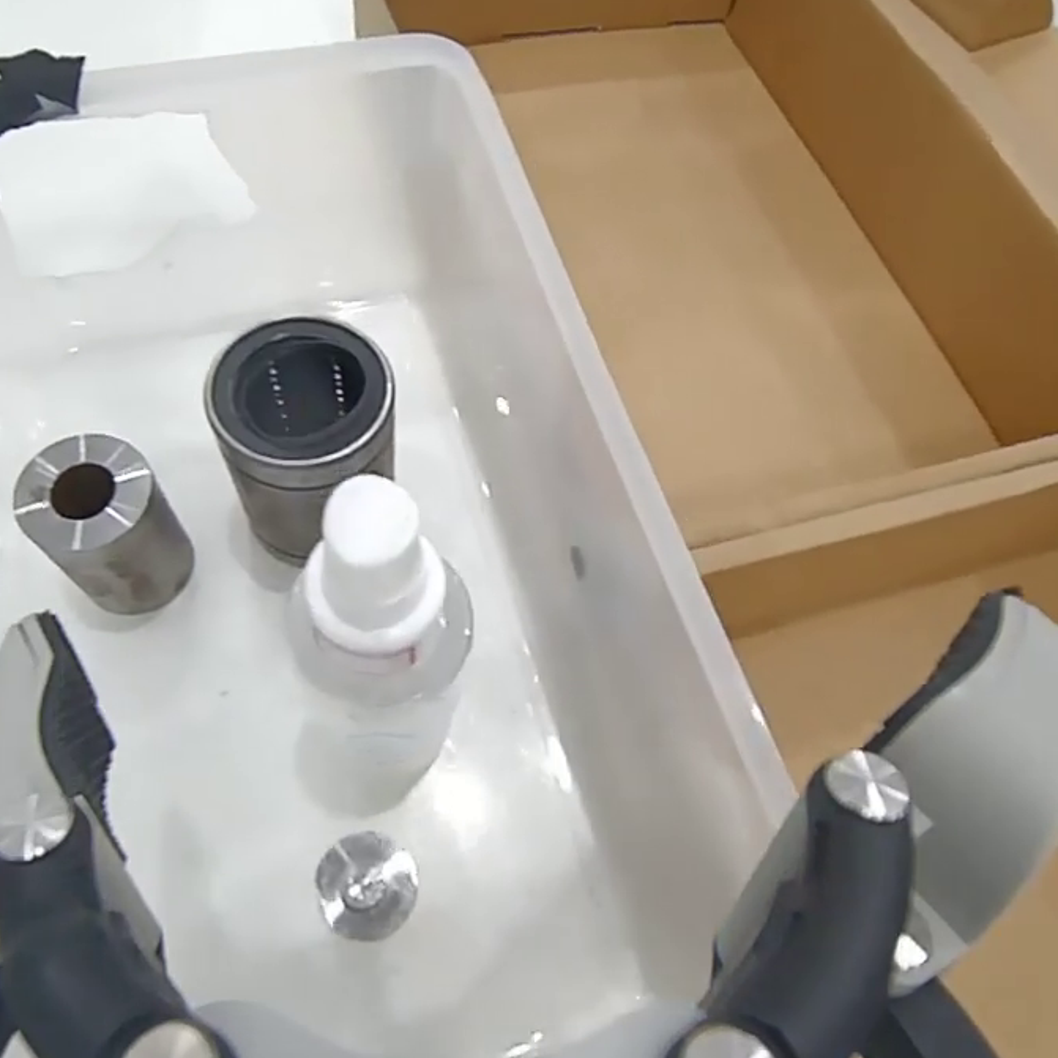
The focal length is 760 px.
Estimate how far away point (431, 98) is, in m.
0.238
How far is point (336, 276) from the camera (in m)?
0.296
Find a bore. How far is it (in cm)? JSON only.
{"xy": [104, 525], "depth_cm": 20.9}
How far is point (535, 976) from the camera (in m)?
0.218
